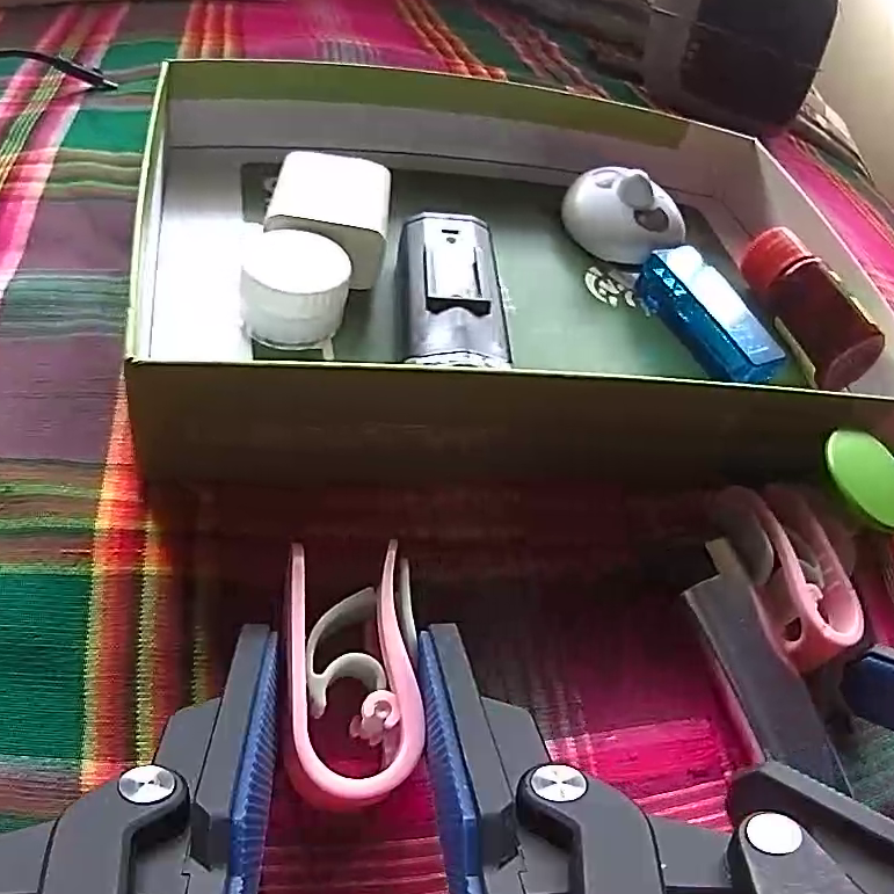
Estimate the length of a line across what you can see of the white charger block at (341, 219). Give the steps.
True span ≈ 3.2 cm
Edge pixels: (268, 203), (386, 230)
Span in the image = √((386 − 268)² + (230 − 203)²) = 121 px
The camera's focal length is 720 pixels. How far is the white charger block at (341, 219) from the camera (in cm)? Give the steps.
Distance = focal length × true span / span in the image = 720 × 3.2 / 121 = 19.0 cm
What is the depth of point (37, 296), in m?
0.176
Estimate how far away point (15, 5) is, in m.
0.328
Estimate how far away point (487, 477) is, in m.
0.160
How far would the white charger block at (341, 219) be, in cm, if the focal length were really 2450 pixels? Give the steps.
Distance = focal length × true span / span in the image = 2450 × 3.2 / 121 = 64.8 cm
